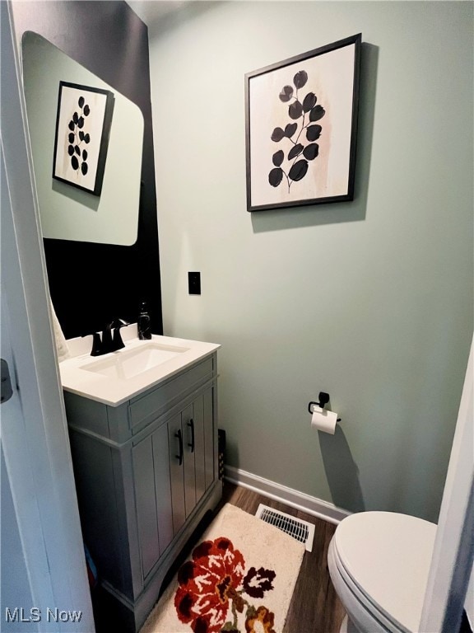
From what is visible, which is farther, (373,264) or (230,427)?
(230,427)

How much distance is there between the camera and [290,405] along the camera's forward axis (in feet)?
4.38

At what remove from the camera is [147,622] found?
2.99 feet

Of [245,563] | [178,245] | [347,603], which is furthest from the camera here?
[178,245]

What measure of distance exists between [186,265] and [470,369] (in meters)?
1.33

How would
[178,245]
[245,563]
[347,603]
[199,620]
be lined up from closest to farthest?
1. [347,603]
2. [199,620]
3. [245,563]
4. [178,245]

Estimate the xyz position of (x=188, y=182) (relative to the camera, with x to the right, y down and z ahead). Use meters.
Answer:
(-0.27, -0.75, 1.39)

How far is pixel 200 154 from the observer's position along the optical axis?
1.33 m

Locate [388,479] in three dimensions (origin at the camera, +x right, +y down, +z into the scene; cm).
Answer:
(71, 76, 116)

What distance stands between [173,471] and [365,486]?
0.93m

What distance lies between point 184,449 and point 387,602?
2.55ft

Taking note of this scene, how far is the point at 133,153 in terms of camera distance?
1341mm

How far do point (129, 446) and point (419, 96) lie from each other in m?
1.59

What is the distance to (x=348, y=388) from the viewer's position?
1.19 metres

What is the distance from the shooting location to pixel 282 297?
1268 mm

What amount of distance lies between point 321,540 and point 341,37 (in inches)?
87.4

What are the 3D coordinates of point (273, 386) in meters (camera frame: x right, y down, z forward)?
(0.20, 0.38, 1.36)

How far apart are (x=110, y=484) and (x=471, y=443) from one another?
3.16ft

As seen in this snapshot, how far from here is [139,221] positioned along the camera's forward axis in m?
1.40

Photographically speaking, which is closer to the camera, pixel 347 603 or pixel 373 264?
pixel 347 603

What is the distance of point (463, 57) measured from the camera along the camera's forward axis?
33.0 inches

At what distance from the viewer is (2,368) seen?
0.47 m

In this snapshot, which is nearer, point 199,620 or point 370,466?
point 199,620
